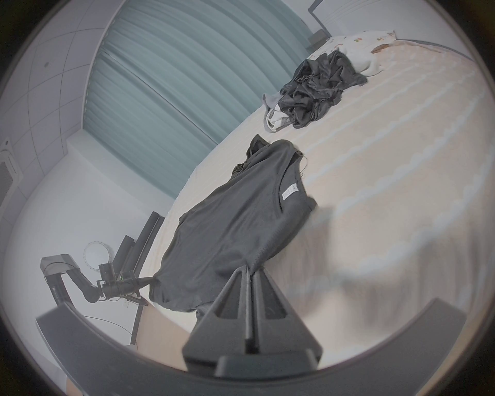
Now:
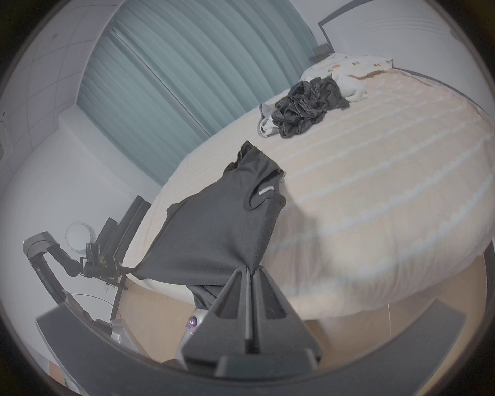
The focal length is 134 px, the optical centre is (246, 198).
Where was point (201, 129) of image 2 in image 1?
[207, 138]
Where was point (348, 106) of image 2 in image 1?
[366, 81]
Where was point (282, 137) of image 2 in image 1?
[295, 127]
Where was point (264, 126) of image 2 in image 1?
[271, 119]
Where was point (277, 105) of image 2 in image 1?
[282, 91]
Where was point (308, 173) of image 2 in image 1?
[343, 165]
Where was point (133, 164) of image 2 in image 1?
[146, 181]
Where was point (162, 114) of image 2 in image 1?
[167, 128]
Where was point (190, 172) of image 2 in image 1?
[198, 182]
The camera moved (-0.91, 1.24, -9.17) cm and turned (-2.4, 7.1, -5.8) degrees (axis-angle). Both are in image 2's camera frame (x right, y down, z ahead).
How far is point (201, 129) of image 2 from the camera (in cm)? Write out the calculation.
In image 1: (207, 138)
Lens distortion: too large to triangulate
Depth ≈ 164.7 cm
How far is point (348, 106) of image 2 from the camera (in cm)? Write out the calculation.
In image 1: (366, 81)
Lens distortion: too large to triangulate
Depth ≈ 33.1 cm
